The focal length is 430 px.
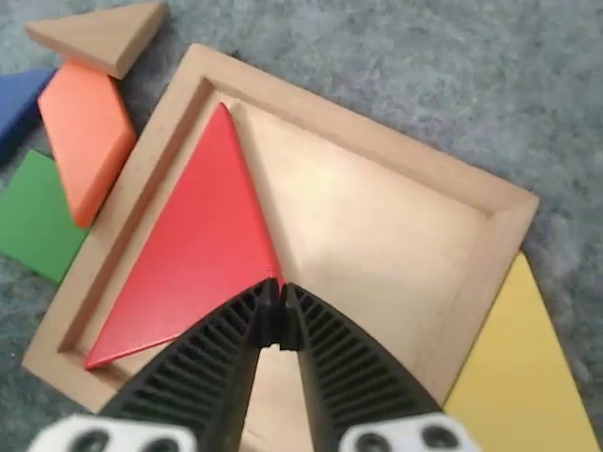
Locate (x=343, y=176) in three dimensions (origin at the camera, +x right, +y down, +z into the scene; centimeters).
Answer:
(1.7, -1.7, 16.0)

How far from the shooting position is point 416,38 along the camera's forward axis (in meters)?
0.164

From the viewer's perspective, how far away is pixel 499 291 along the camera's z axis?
145 mm

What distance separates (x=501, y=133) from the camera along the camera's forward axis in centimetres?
15.4

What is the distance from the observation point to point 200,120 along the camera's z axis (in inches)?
6.58

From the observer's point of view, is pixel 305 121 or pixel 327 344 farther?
pixel 305 121

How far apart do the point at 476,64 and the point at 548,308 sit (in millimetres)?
90

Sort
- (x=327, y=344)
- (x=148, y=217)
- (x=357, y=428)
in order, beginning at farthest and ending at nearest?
(x=148, y=217) > (x=327, y=344) > (x=357, y=428)

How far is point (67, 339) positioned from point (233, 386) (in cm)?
9.9

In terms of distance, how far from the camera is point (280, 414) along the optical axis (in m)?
0.151

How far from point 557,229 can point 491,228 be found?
21mm

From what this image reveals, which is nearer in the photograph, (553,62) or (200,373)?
(200,373)

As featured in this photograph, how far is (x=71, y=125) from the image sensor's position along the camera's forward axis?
16.2 cm

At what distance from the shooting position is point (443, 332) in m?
0.147

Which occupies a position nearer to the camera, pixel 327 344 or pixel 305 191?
pixel 327 344

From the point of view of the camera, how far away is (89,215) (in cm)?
15.8

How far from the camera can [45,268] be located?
0.553 feet

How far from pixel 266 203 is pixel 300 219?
15mm

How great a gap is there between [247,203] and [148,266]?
0.044 meters

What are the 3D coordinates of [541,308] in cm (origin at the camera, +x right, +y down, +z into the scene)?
(8.0, 2.9, 14.2)

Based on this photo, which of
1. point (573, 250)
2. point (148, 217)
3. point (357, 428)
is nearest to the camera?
point (357, 428)

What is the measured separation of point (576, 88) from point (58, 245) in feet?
0.660

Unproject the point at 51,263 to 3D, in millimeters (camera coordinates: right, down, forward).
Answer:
(-97, 16, 169)
